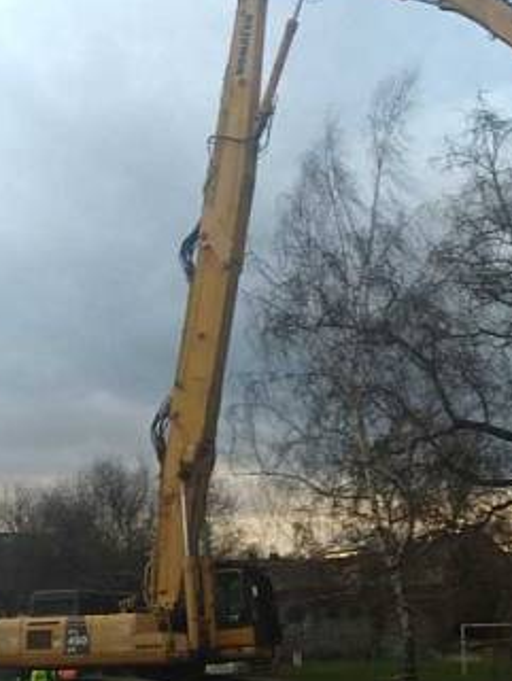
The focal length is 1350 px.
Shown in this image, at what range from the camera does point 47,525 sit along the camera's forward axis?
80693 millimetres

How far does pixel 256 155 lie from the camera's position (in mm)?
24933

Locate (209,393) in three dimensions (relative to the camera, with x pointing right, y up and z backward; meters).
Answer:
(-0.83, -0.96, -24.37)

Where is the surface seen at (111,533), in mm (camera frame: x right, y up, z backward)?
(-8462, -11411, -79791)

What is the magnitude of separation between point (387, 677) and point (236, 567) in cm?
2357

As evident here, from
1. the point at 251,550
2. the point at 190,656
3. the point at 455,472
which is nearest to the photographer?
the point at 190,656

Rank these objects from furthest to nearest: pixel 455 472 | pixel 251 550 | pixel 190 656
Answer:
pixel 251 550 > pixel 455 472 > pixel 190 656

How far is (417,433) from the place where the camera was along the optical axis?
3122 centimetres

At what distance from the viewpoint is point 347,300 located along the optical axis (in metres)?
33.0

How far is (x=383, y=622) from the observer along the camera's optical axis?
36.8m

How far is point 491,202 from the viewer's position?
31464 millimetres

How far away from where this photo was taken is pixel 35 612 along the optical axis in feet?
102

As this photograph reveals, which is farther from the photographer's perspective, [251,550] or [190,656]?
[251,550]

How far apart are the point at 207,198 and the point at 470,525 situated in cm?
1061

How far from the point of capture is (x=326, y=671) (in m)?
56.1

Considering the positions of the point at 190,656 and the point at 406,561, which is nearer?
the point at 190,656

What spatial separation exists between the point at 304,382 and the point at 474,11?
473 inches

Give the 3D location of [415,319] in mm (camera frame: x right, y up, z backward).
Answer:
(3745, 494, -31541)

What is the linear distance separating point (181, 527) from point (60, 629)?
453 cm

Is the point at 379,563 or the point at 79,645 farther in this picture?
the point at 379,563

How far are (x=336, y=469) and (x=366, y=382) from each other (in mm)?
2303

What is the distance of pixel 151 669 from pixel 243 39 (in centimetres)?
1194

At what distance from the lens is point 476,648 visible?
45823mm
